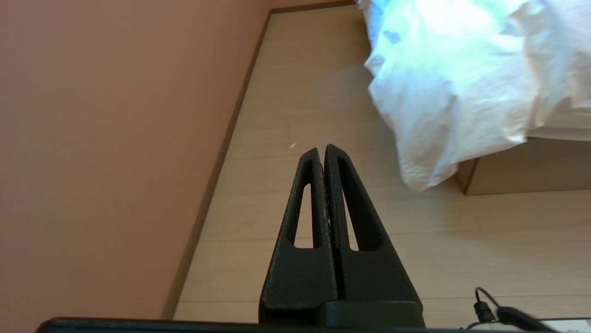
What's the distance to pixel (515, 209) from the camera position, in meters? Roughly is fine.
around 0.91 m

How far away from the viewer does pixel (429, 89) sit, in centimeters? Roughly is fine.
around 64 cm

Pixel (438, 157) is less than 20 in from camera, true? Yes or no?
no

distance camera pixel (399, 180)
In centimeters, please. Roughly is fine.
around 106 cm

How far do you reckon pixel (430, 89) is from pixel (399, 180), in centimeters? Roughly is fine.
around 47 cm

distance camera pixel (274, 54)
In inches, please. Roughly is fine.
around 79 in

